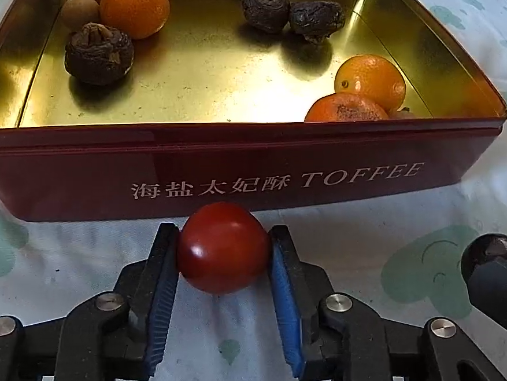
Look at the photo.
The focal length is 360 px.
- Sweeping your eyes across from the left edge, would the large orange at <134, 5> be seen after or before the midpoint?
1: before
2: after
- 1: before
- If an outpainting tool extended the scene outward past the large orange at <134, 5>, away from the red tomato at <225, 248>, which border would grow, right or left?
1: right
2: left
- 2: left
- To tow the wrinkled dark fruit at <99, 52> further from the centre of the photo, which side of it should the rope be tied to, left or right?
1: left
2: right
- 1: left
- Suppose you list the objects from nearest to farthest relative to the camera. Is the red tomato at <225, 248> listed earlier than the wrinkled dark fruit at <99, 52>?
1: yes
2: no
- 1: yes
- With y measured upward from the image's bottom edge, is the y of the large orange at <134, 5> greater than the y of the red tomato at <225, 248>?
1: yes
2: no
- 1: yes
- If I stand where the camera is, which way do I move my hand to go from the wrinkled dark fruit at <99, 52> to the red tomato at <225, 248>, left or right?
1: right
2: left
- 1: right
